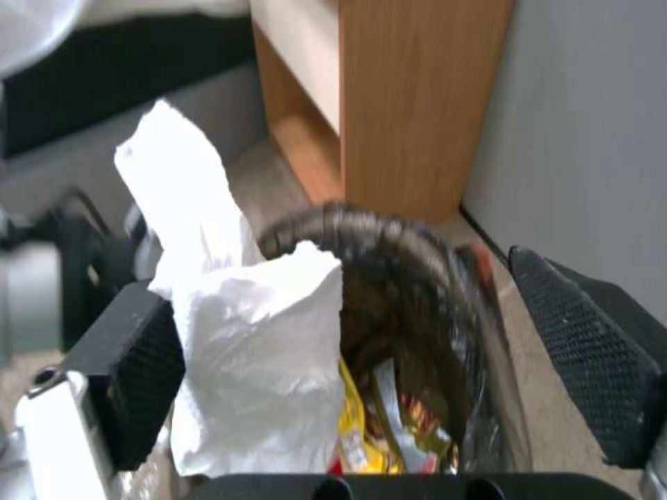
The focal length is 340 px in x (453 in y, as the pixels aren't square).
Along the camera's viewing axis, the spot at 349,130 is 54 centimeters out.
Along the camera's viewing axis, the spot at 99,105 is 73 centimeters out.
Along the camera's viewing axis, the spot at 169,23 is 72 centimeters out.
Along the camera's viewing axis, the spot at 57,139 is 72 centimeters out.
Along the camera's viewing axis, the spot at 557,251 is 62 centimeters out.
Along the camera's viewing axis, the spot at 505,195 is 69 centimeters out.
